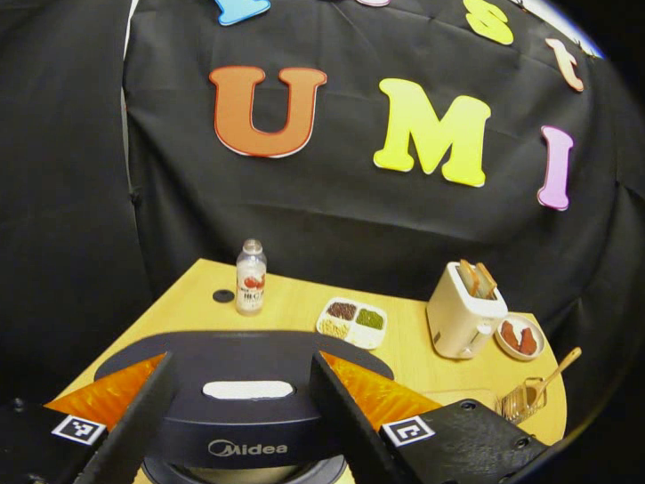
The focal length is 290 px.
Need depth of the spot at pixel (430, 178) from the camera. Report lengths in m. Digits only. 0.728
How far does the camera sit from the wooden table located at (300, 310) (m)? Digits only. 0.633
Report the depth value at the rice cooker located at (245, 427). Report lengths in m. Digits only. 0.107
If you measured straight from the rice cooker located at (245, 427) to the wooden table located at (300, 310) with a ruler, what would you get (m)? Digits only. 0.532
